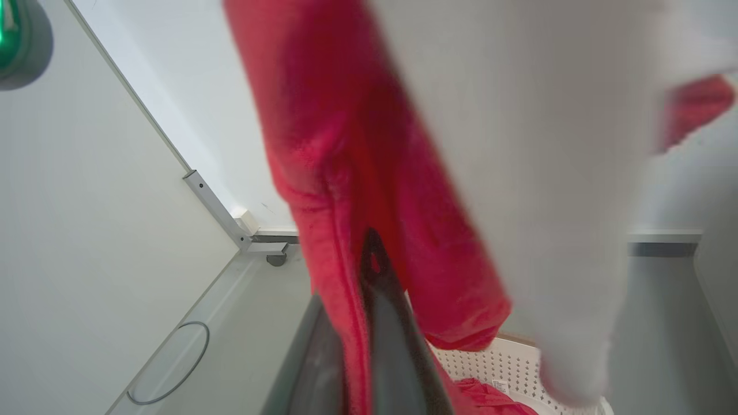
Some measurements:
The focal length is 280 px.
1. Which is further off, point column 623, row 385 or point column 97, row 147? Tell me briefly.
Point column 97, row 147, by depth.
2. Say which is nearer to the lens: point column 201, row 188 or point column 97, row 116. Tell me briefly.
Point column 97, row 116, I think.
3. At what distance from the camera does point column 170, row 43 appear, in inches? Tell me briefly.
Around 26.5in.
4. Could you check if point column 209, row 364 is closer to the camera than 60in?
yes
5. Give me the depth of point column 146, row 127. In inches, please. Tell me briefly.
Somewhere near 29.0in.
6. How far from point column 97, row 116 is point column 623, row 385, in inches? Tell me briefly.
approx 46.2in
